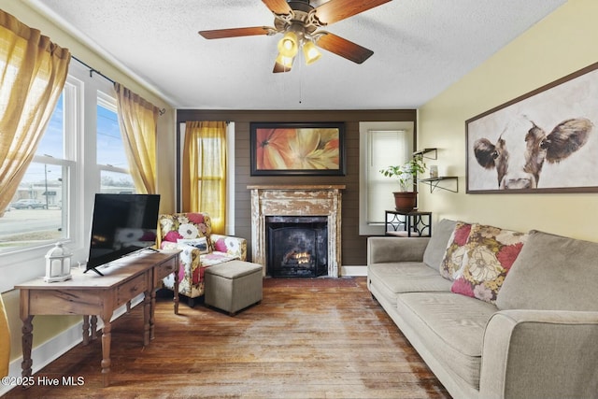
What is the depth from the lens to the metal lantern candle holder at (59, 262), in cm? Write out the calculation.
Edges: (57, 242), (57, 282)
Real size parallel to the image plane ~ 26.0 cm
Size in pixels = 282 - 242 = 40 px
Focal length ~ 260 px
Depth = focal length * real size / size in pixels = 260 * 26.0 / 40 = 169.0 cm
